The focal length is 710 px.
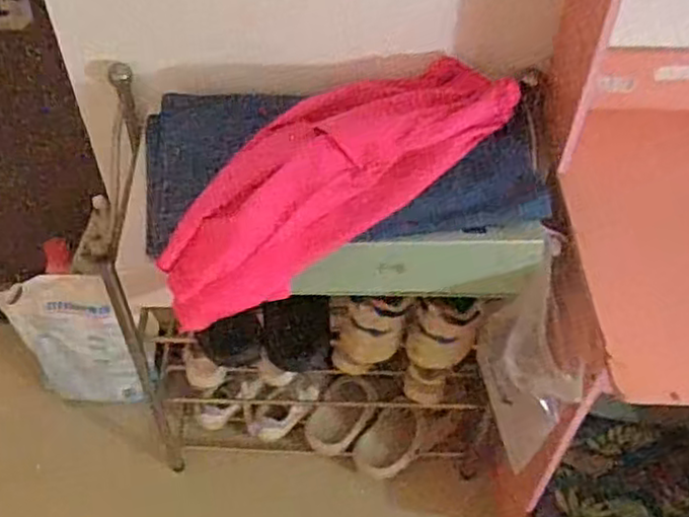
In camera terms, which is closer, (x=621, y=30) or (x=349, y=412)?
(x=621, y=30)

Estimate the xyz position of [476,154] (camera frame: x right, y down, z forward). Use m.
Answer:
(0.166, -0.130, 0.906)

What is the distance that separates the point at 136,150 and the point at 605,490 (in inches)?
36.70

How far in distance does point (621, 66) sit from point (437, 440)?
733 millimetres

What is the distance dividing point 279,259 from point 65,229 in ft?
2.408

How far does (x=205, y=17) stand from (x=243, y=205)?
1.081ft

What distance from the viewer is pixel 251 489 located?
1407mm

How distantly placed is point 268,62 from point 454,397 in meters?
0.669

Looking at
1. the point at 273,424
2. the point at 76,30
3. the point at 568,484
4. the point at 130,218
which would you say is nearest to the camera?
the point at 76,30

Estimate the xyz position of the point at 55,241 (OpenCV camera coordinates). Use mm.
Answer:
(-566, -33, 1373)

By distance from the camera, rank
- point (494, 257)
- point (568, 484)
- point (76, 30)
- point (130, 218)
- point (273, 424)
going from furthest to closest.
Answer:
point (273, 424)
point (568, 484)
point (130, 218)
point (76, 30)
point (494, 257)

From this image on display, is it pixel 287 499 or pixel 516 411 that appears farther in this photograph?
pixel 287 499

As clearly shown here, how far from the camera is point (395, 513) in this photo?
1.359m

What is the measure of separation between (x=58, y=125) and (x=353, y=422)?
768 millimetres

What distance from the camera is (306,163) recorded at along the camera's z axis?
83.0 centimetres

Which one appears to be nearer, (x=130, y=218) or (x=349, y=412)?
(x=130, y=218)

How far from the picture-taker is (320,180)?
2.726 feet

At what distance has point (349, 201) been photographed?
2.762 feet

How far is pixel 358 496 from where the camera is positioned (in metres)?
1.372

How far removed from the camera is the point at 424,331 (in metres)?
1.034

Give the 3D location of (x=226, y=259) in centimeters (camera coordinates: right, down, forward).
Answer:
(-13.3, 0.1, 79.8)

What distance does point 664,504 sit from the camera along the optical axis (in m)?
1.189

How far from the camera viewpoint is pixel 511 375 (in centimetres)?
88.1
